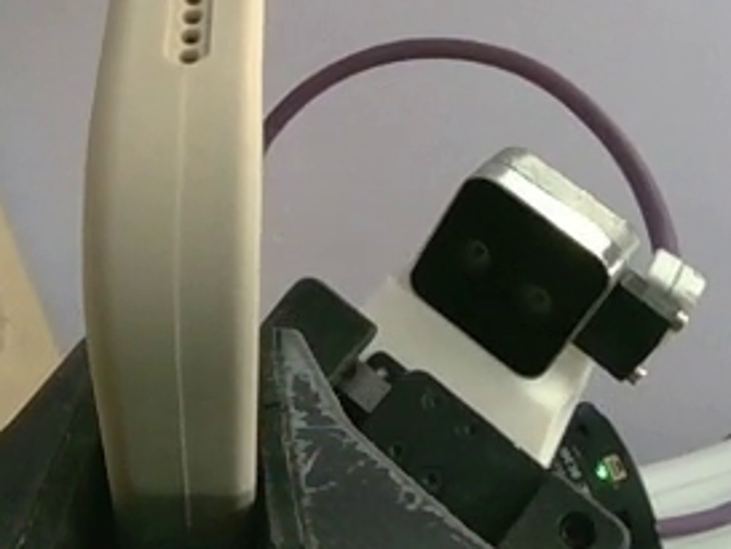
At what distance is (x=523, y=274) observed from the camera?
28.4 centimetres

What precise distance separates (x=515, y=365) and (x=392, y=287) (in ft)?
0.118

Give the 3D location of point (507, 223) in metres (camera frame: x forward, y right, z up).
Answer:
(0.281, 0.033, 0.013)

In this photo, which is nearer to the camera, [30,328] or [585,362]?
[585,362]

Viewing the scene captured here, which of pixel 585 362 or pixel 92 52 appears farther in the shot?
pixel 92 52

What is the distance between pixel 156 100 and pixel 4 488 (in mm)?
34

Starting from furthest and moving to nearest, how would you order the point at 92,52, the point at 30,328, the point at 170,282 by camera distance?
the point at 92,52 → the point at 30,328 → the point at 170,282

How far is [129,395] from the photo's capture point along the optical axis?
0.279 feet

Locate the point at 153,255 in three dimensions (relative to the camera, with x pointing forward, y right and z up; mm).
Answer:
(79, -15, 1)

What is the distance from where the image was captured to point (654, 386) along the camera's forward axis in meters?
0.830

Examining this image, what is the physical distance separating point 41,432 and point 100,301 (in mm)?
28

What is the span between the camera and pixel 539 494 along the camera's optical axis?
263 mm

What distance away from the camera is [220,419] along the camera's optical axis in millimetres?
88

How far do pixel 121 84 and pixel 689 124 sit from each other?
30.64 inches

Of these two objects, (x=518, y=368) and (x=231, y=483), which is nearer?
(x=231, y=483)

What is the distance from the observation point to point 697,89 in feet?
2.667

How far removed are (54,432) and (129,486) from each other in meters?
0.016

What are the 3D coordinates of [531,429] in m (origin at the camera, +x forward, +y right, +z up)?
(0.289, 0.039, -0.037)

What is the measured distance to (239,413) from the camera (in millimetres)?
88

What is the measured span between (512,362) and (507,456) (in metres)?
0.031

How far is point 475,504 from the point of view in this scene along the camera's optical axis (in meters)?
0.267

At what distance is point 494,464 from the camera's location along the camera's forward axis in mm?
268

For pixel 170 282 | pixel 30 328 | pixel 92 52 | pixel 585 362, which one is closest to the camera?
pixel 170 282
